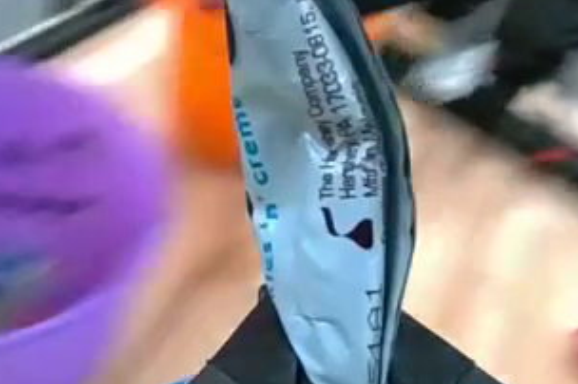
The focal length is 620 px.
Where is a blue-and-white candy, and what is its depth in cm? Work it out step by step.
Position in the image: (316, 183)
Endpoints: (250, 197), (409, 171)
Span in the image = sqrt((409 - 250)^2 + (197 - 171)^2) = 161 px
Actual span ≈ 2.2 cm
Depth = focal length * actual span / span in the image = 620 * 2.2 / 161 = 8.5 cm
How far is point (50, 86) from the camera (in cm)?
34.4
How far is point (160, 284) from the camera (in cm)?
43.1
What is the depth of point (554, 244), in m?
0.585
